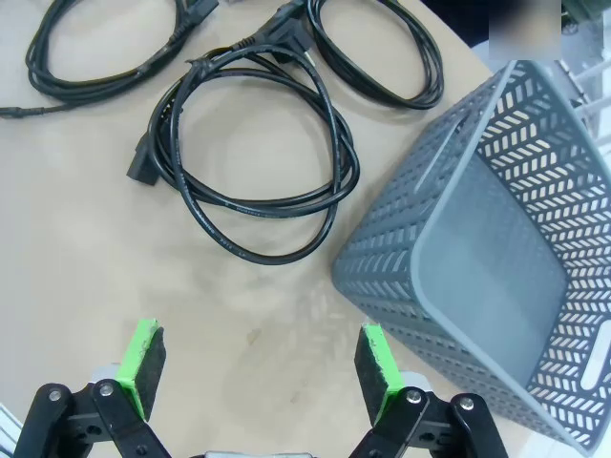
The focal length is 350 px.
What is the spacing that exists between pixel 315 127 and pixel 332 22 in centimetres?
12.4

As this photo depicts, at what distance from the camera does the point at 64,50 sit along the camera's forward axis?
219mm

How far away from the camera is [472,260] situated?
0.308 meters

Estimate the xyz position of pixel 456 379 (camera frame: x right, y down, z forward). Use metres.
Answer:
(0.125, 0.118, 0.255)

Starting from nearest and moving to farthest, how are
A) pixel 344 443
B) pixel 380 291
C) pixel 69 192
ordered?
pixel 380 291
pixel 69 192
pixel 344 443

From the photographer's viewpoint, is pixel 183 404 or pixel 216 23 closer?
pixel 183 404

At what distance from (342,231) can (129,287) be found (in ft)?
0.549

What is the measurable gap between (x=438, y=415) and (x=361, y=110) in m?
0.266

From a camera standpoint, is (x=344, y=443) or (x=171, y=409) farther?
(x=344, y=443)

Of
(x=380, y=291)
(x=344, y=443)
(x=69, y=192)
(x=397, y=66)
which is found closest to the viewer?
(x=380, y=291)

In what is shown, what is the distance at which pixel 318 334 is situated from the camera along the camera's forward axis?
26.1 centimetres

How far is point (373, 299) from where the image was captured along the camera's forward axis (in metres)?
0.214

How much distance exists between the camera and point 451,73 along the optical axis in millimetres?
336

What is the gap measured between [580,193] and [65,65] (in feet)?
1.598

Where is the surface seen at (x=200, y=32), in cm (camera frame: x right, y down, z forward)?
(-9.2, -17.8, 25.7)

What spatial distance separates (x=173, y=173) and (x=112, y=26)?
17.0cm

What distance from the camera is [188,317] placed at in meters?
0.234

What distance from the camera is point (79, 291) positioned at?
21.2cm

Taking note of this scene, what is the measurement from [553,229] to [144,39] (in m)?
0.457

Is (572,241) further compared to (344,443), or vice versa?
(572,241)

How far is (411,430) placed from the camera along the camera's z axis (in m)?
0.076

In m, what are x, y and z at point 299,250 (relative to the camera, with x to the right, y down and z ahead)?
(-0.005, 0.009, 0.243)

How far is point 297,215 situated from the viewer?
0.231 m
